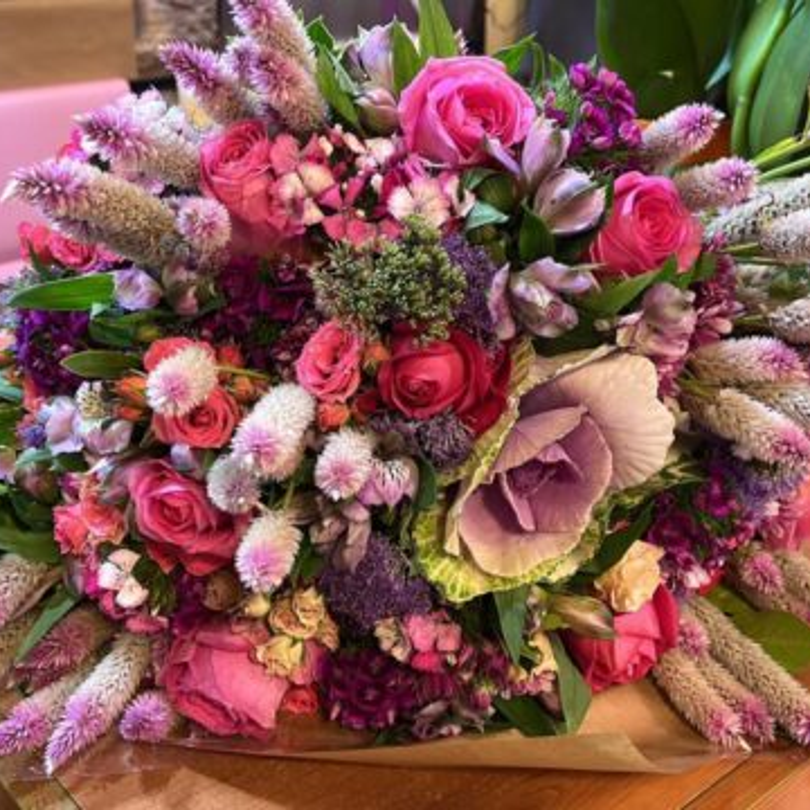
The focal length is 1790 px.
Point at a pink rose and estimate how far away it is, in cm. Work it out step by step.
Location: (464, 111)
Endpoints: (399, 118), (534, 104)
Size in the image = √((534 - 399)² + (118 - 104)²) = 136 px
Real size ≈ 5.5 cm
Depth = focal length · real size / size in the image = 1790 · 5.5 / 136 = 72.4 cm
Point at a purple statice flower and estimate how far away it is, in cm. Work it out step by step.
Location: (374, 588)
Endpoints: (325, 595), (424, 581)
Size in the image = √((424 - 325)² + (595 - 581)²) = 100 px
Real size ≈ 4.1 cm
Depth = focal length · real size / size in the image = 1790 · 4.1 / 100 = 73.4 cm
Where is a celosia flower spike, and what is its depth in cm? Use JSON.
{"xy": [768, 682], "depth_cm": 82.1}
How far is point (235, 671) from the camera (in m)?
0.751
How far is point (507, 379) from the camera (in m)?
0.731
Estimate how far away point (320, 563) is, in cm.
74.1
